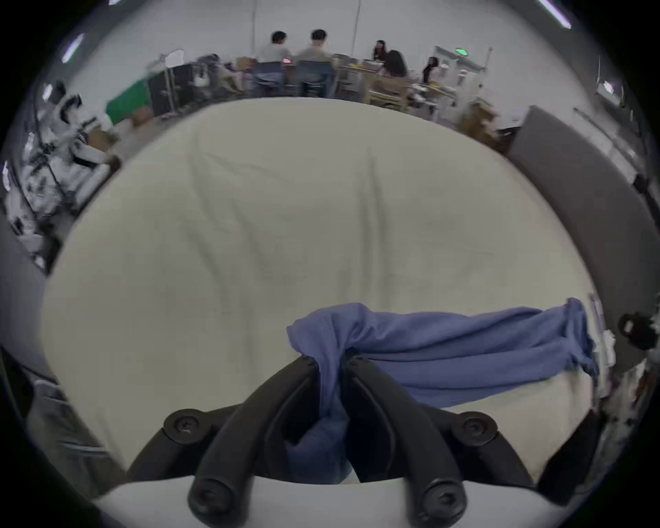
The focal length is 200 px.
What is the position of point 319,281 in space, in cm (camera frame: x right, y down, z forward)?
(-1.2, 1.9, 21.9)

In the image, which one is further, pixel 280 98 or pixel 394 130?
pixel 280 98

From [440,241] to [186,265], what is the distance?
372 mm

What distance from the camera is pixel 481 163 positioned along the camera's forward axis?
581 millimetres

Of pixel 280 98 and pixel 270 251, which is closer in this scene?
pixel 270 251

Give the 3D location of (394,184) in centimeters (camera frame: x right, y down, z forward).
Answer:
(12.6, -15.9, 35.0)

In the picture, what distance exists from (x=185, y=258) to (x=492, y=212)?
0.623 metres

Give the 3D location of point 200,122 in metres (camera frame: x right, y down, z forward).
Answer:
(-0.551, -0.607, 0.563)

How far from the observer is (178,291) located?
0.637 ft

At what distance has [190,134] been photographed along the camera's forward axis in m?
0.479

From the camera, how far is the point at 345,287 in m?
0.218

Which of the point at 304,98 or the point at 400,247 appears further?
the point at 304,98

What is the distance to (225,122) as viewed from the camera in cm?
53.5

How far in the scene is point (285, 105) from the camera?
0.692 metres

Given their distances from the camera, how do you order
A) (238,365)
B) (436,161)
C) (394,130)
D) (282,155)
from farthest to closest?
1. (394,130)
2. (436,161)
3. (282,155)
4. (238,365)

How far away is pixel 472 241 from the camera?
11.32 inches

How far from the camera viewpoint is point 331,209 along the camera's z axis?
11.29 inches

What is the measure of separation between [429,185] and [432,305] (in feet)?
0.948

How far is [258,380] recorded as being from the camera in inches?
6.15

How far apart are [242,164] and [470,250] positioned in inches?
18.14

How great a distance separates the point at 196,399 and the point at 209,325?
0.083 metres

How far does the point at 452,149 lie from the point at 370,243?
27.31 inches

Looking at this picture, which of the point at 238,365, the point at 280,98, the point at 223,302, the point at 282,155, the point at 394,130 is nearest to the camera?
the point at 238,365
